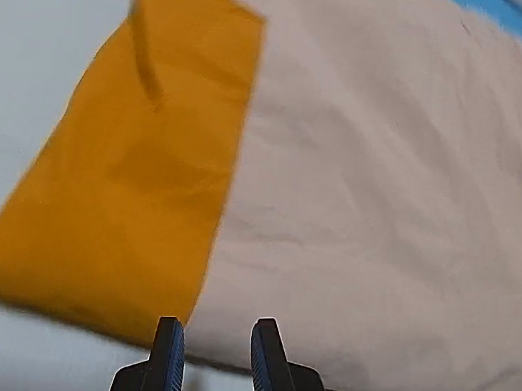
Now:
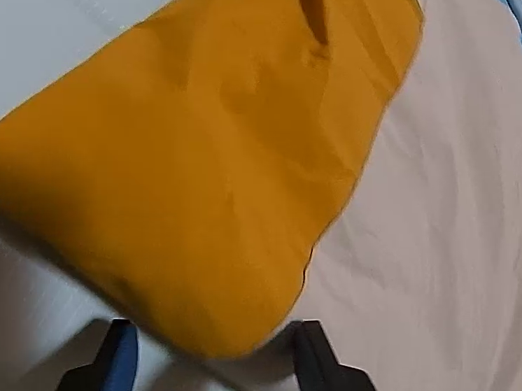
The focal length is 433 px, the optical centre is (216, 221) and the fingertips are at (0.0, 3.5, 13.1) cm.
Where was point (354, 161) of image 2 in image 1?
[223, 165]
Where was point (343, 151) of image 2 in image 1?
[209, 163]
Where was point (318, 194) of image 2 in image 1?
[203, 200]
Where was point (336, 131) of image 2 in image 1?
[196, 153]
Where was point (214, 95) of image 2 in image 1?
[96, 175]
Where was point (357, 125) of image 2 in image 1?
[219, 138]
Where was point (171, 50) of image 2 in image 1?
[58, 160]
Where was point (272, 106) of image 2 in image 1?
[139, 162]
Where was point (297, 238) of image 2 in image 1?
[197, 238]
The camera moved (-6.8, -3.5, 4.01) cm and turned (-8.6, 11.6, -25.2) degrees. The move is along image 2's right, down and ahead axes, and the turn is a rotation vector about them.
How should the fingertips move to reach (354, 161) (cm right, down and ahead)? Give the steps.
Same point in image 1: (223, 165)
Lens distortion: small
With the camera's turn undone = (223, 165) rotated by (8.6, -11.6, 25.2) degrees = (175, 87)
Shift in x = 175 − 354 = -179 px
Pixels from centre = 175 − 216 = -41 px
Depth = (focal length × move right − pixels from centre × move ahead) ÷ shift = (433 × (-6.8) − (-41) × 4.01) ÷ (-179) = (-2944.4 − (-164.41)) ÷ (-179) = -2779.99 ÷ (-179) = 15.5 cm
Right of the camera ≈ 5.1 cm
Down from the camera ≈ -2.2 cm
Offset = (right, down, depth) − fingertips = (5.1, -2.2, 15.5) − (0.0, 3.5, 13.1) = (5.1, -5.7, 2.4) cm
Is that point where the fingertips would close? no
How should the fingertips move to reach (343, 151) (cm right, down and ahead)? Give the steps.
Same point in image 1: (209, 163)
Lens distortion: small
With the camera's turn undone = (209, 163) rotated by (8.6, -11.6, 25.2) degrees = (163, 78)
Shift in x = 163 − 343 = -180 px
Pixels from centre = 163 − 216 = -53 px
Depth = (focal length × move right − pixels from centre × move ahead) ÷ shift = (433 × (-6.8) − (-53) × 4.01) ÷ (-180) = (-2944.4 − (-212.53)) ÷ (-180) = -2731.87 ÷ (-180) = 15.2 cm
Right of the camera ≈ 4.6 cm
Down from the camera ≈ -2.6 cm
Offset = (right, down, depth) − fingertips = (4.6, -2.6, 15.2) − (0.0, 3.5, 13.1) = (4.6, -6.1, 2.1) cm
Is that point where the fingertips would close? no
